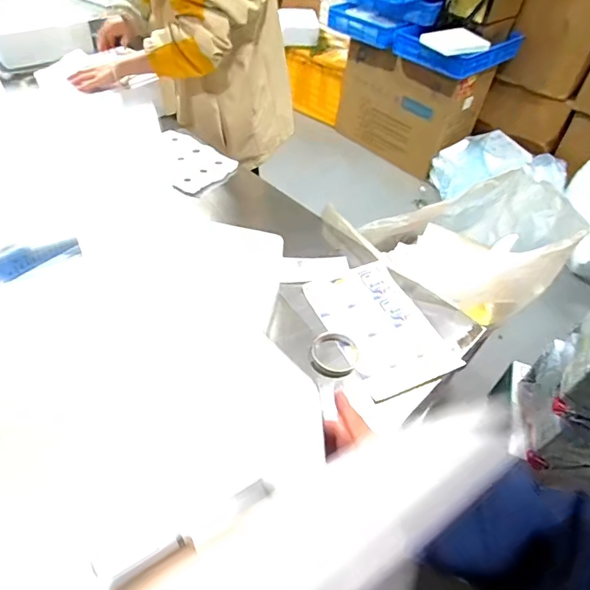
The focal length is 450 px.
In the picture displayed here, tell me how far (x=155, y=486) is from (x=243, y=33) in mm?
1151

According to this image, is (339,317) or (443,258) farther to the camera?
(443,258)

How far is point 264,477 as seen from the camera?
1.178 metres

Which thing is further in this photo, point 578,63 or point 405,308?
point 578,63

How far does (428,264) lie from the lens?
1.093m

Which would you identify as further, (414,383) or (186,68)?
(186,68)

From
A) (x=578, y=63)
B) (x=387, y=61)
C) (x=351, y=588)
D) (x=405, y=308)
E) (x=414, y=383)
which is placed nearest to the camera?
(x=414, y=383)

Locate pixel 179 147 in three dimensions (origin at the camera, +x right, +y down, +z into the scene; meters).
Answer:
(-0.299, -0.379, 1.171)

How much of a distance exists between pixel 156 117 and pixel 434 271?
80.4 centimetres

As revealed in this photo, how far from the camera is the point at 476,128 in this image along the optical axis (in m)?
2.137

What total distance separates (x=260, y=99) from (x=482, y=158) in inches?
47.70

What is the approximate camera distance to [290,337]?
85.8cm

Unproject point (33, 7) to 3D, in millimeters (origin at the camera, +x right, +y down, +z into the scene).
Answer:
(-857, -942, 1486)

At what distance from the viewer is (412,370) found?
2.726 feet

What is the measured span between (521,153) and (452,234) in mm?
1280

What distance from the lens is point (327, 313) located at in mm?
877

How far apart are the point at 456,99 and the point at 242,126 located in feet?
3.769

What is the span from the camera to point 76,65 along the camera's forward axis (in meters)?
1.138

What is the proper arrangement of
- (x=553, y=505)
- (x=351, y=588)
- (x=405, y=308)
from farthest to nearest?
(x=351, y=588) > (x=405, y=308) > (x=553, y=505)

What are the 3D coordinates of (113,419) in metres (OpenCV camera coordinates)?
(-0.428, 0.293, 1.067)

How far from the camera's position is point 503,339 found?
5.479 feet

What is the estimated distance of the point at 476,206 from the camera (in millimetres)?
1238

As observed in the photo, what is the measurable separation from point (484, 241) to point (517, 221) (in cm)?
10.8
